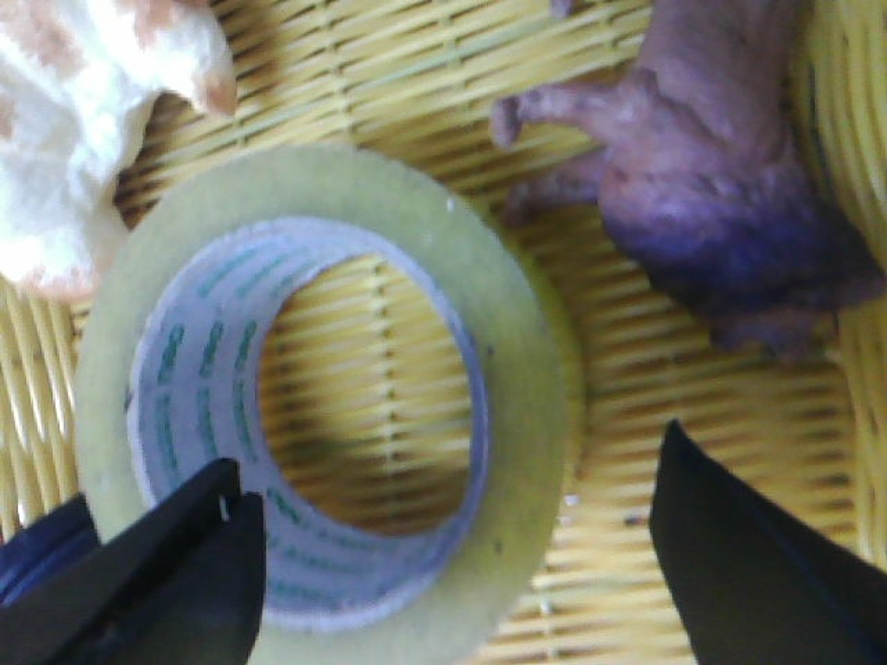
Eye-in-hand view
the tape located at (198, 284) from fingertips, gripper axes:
Left 2 inches, up 1 inch and forward 2 inches
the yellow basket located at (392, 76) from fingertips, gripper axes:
Left 1 inch, up 3 inches and forward 4 inches
